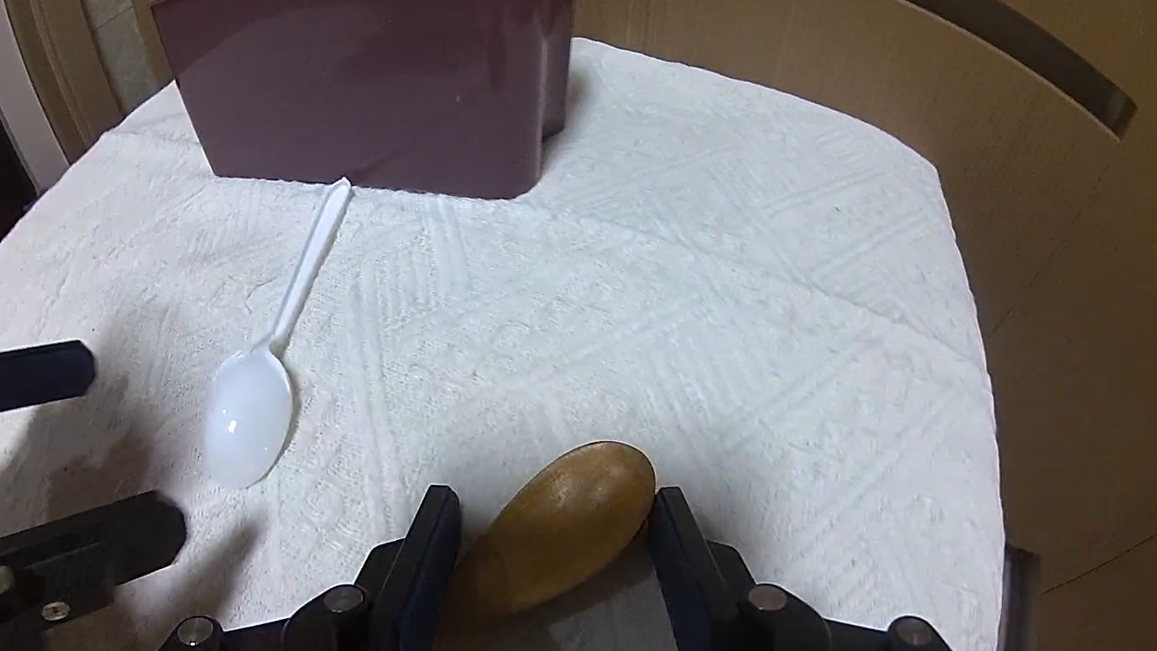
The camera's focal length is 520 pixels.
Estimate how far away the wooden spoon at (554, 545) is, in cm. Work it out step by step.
Actual span ≈ 2.4 cm
Opposite edges: (510, 501), (588, 578)
Span in the image = sqrt((588 - 510)^2 + (578 - 501)^2) = 110 px
Distance from the camera = focal length * actual span / span in the image = 520 * 2.4 / 110 = 11.3 cm
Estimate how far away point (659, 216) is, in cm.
18.7
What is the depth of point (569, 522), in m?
0.106
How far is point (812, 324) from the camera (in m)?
0.157
